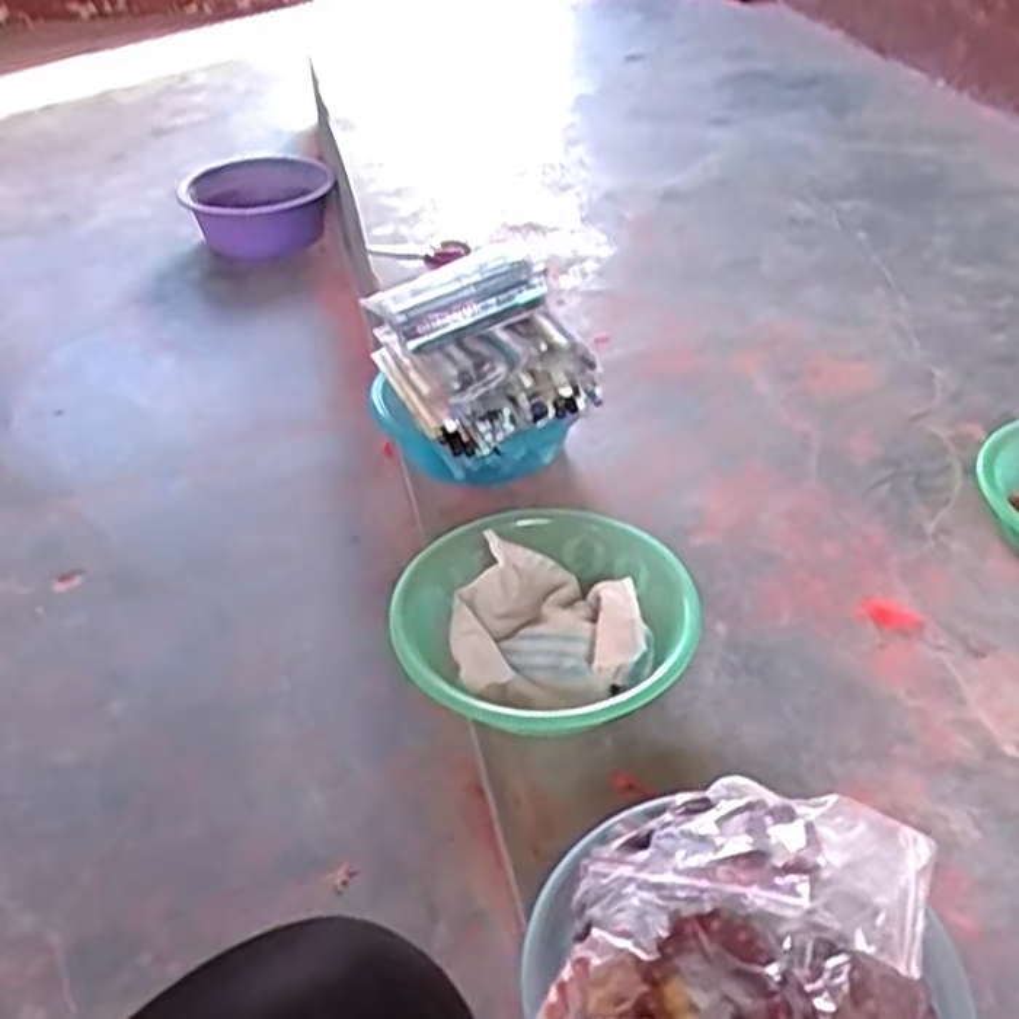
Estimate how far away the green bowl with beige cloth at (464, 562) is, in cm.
82.1
